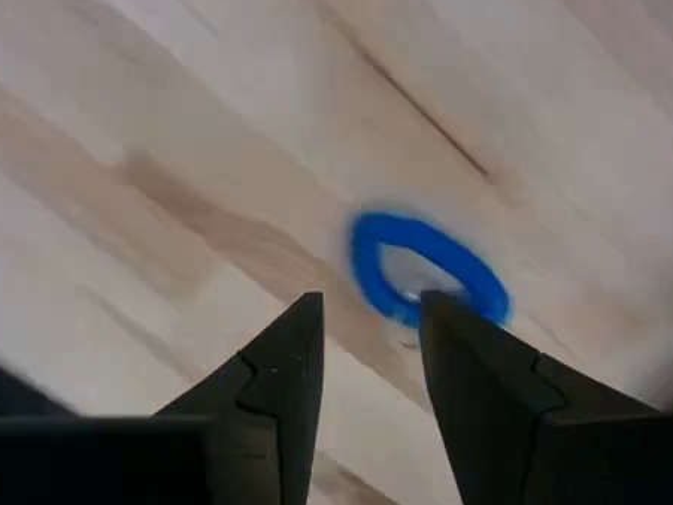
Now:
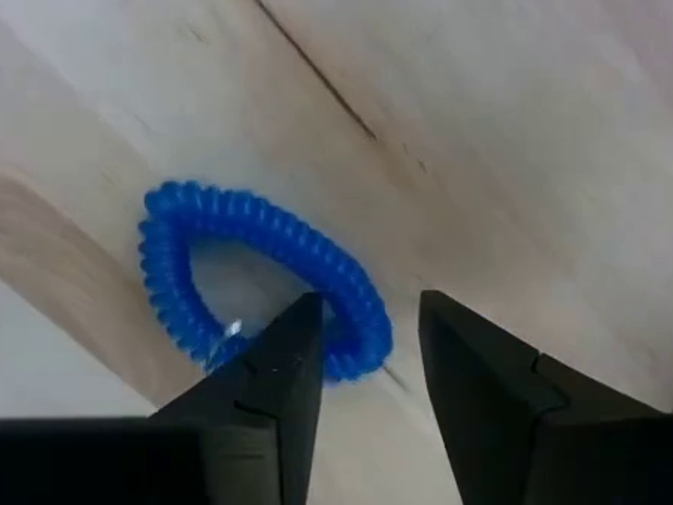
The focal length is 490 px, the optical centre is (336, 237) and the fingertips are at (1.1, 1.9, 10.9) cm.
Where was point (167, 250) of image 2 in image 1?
[370, 258]
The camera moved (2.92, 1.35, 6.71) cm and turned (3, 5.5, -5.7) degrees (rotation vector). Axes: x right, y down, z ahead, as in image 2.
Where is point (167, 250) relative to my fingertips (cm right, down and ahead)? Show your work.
Match in image 1: (370, 258)
Lens distortion: small
Without the rotation = (370, 258) rotated by (-3, -5.5, 5.7) degrees = (319, 285)
Disparity in x = 319 - 167 = 152 px
Pixels from centre = 319 - 336 = -17 px
Depth = (focal length · move right - pixels from centre · move ahead) / disparity = (490 · 2.92 - (-17) · 6.71) / 152 = (1430.8 - (-114.07)) / 152 = 1544.87 / 152 = 10.2 cm
Right of the camera = (x - centre x) · depth / focal length = (167 - 336) · 10.2 / 490 = -3.5 cm
Down from the camera = (y - centre y) · depth / focal length = (250 - 237) · 10.2 / 490 = 0.3 cm
From the fingertips = (right, down, depth) - fingertips = (-3.5, 0.3, 10.2) - (1.1, 1.9, 10.9) = (-4.6, -1.6, -0.7) cm
Between the fingers? maybe
